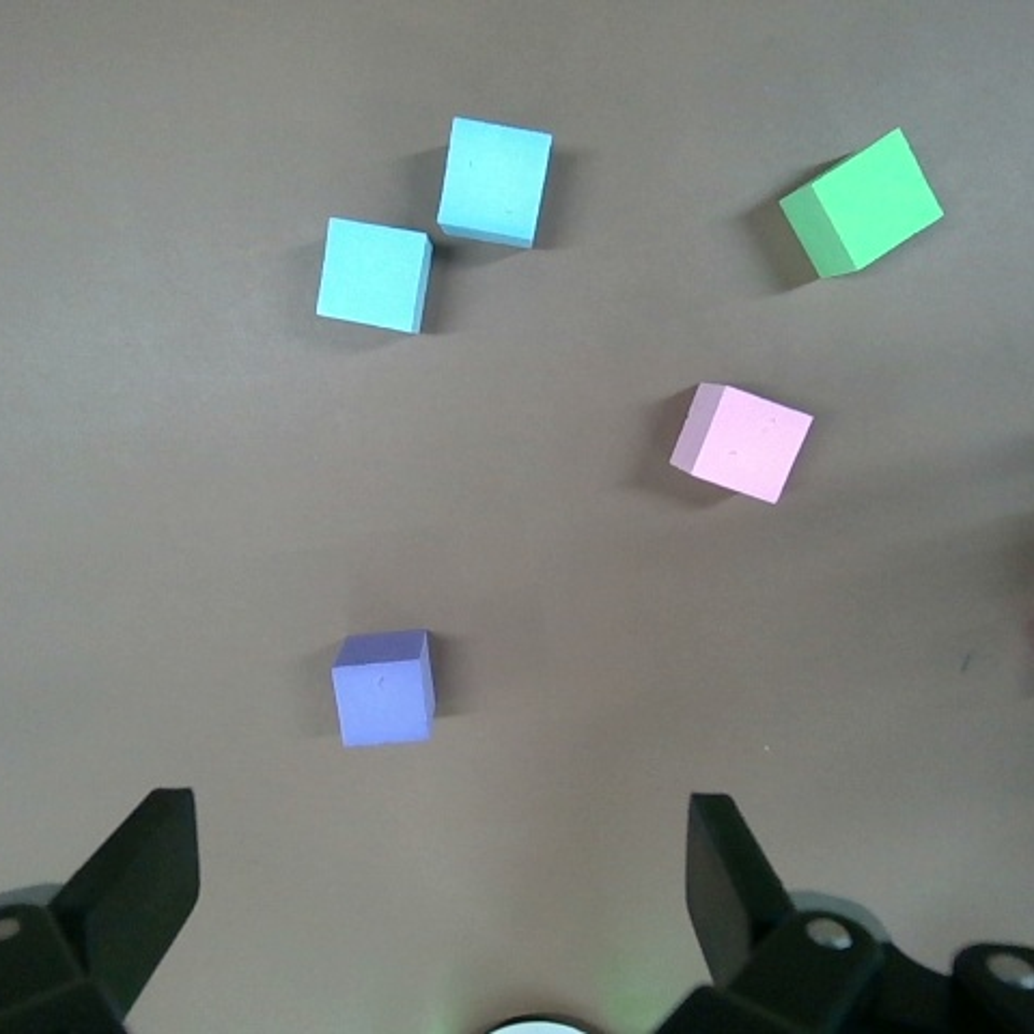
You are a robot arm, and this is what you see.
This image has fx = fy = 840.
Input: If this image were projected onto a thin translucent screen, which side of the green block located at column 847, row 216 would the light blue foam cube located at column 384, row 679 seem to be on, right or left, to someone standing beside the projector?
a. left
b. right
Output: a
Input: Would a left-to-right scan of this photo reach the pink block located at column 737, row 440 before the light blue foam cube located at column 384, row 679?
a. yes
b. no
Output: b
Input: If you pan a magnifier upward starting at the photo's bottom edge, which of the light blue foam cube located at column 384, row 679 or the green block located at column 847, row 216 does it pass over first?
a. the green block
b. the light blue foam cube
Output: b
